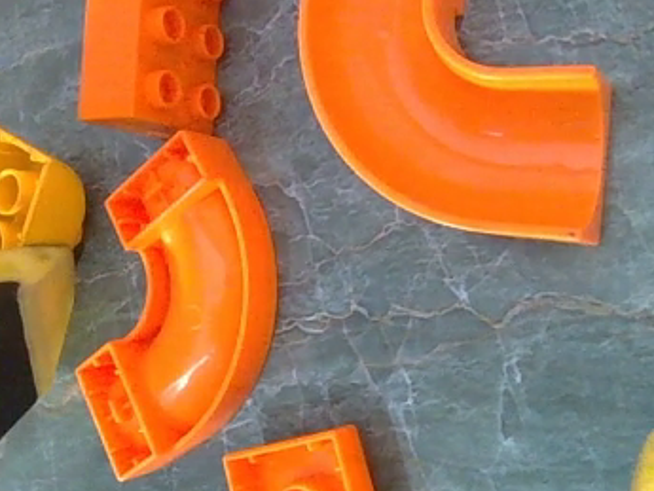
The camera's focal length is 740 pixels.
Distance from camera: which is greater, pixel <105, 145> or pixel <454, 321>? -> pixel <105, 145>
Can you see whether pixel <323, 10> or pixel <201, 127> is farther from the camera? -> pixel <201, 127>
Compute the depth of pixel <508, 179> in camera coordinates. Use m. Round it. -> 0.15 meters
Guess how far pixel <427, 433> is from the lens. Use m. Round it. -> 0.17 meters
